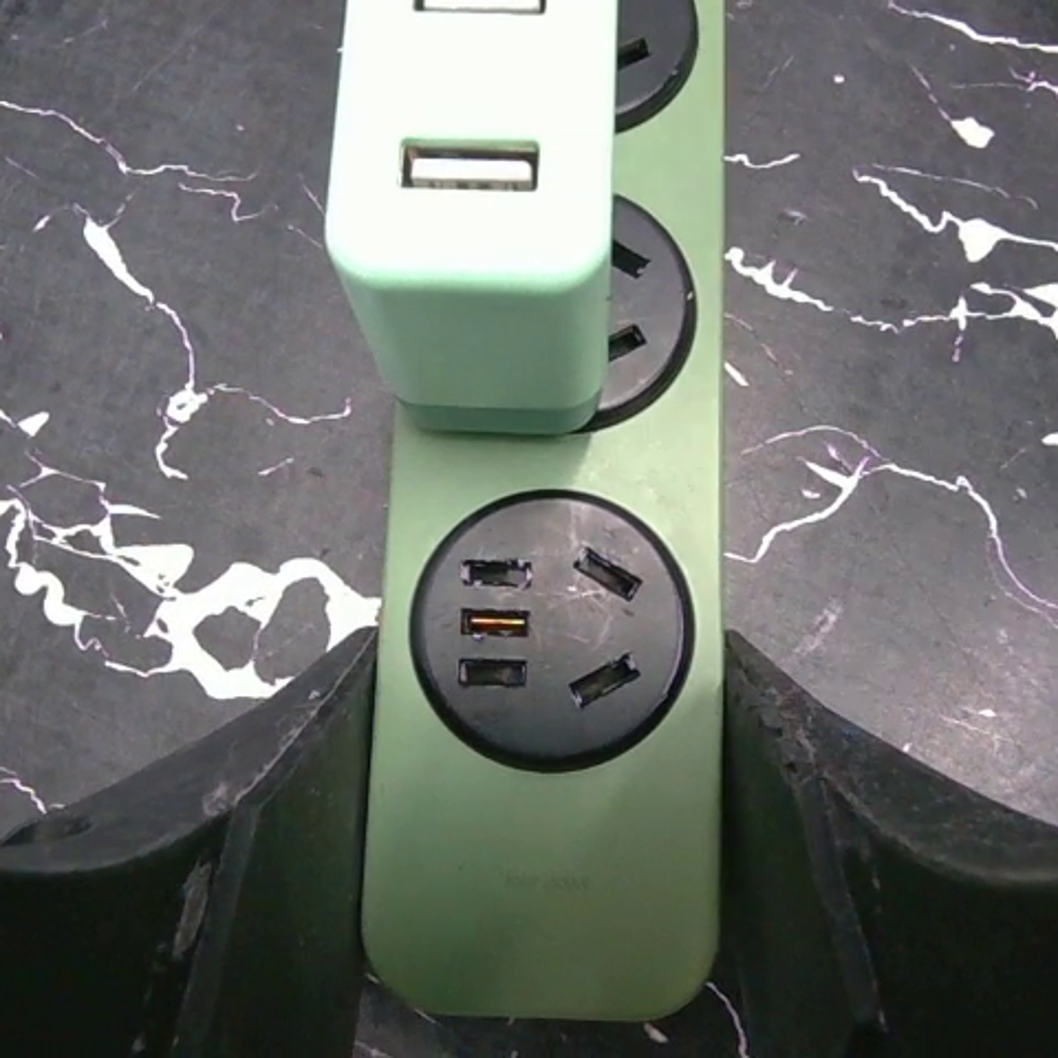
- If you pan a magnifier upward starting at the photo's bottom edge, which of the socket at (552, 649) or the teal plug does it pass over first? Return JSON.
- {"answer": "the socket"}
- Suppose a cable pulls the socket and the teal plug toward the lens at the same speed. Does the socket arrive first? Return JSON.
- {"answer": "no"}
